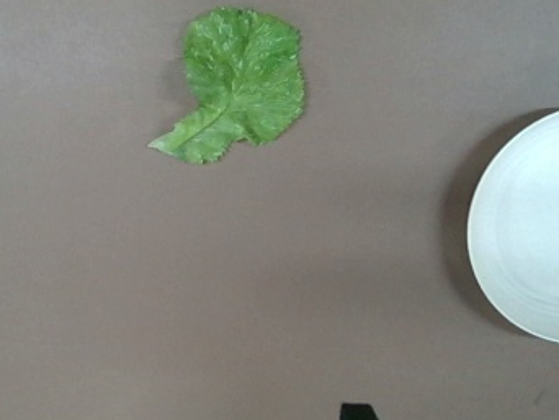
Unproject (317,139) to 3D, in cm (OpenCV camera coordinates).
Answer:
(3.5, -6.7, 61.5)

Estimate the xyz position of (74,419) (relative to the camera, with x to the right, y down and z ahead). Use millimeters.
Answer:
(-214, 219, 642)

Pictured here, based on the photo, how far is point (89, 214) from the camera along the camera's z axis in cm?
60.7

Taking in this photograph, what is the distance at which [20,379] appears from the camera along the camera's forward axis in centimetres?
63.0

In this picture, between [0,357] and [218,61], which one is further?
[0,357]

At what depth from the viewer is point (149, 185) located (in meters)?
0.61

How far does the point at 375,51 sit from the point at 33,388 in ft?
1.57

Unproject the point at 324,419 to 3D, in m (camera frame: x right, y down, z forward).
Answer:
(0.044, 0.214, 0.663)

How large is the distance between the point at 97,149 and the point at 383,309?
323 millimetres

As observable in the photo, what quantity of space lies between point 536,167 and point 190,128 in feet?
1.07

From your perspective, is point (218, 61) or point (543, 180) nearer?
point (218, 61)

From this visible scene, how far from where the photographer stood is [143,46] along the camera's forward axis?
0.58m

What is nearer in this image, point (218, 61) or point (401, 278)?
point (218, 61)

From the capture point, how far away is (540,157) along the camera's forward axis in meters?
0.62

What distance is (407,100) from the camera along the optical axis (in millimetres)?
615

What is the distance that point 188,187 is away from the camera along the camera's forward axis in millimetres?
612

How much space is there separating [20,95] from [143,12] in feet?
0.47

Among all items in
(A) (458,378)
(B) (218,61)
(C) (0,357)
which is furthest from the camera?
(A) (458,378)

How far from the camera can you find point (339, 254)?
0.64 m

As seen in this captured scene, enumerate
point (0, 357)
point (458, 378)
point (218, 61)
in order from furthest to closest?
1. point (458, 378)
2. point (0, 357)
3. point (218, 61)

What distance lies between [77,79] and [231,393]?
0.35 m

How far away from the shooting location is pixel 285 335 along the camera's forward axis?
0.65 metres

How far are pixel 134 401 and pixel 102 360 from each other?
0.180 feet
